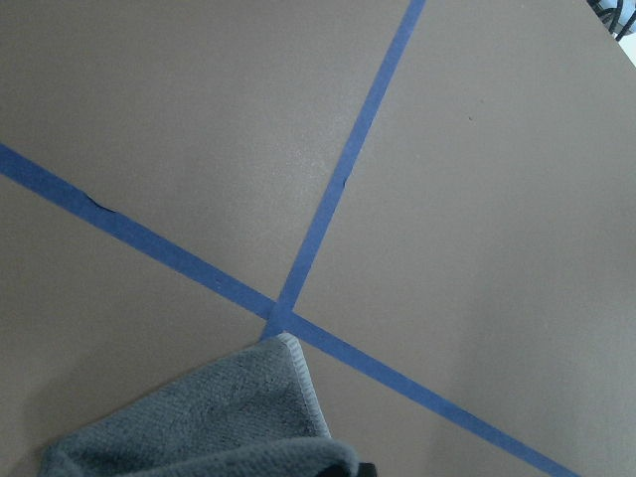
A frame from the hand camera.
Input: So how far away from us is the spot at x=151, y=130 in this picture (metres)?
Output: 0.209
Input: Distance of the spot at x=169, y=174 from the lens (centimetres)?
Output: 21.1
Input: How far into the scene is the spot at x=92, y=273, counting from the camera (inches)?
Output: 7.5
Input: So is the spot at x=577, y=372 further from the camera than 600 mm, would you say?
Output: No.
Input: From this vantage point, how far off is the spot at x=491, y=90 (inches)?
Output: 13.4
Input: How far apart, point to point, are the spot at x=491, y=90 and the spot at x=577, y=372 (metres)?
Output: 0.225
